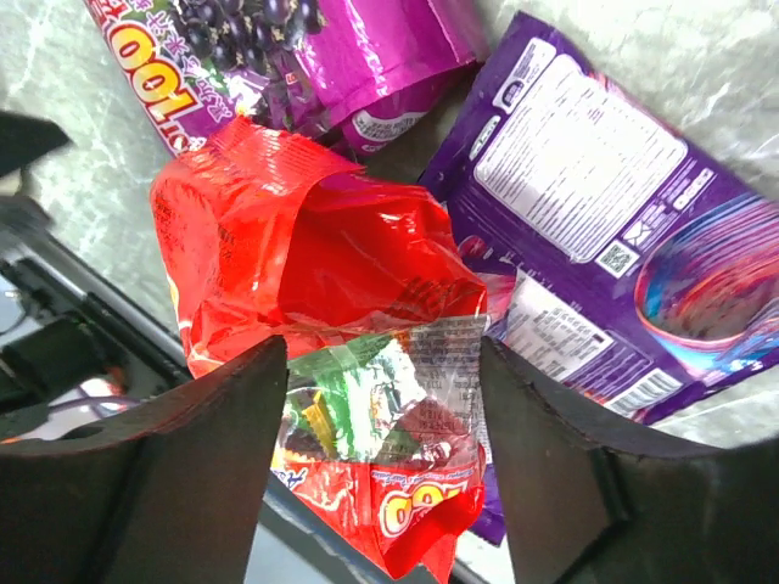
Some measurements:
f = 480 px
How far are the pincers' tips from the purple bag at pixel <345, 73>?

about 10.4 cm

What lateral offset separates the red candy bag at pixel <325, 256> from the gripper's fingertips?

1.8 cm to the left

How much more must the gripper move forward for its fingers to be level with the red candy bag at pixel <325, 256>?

about 2.4 cm

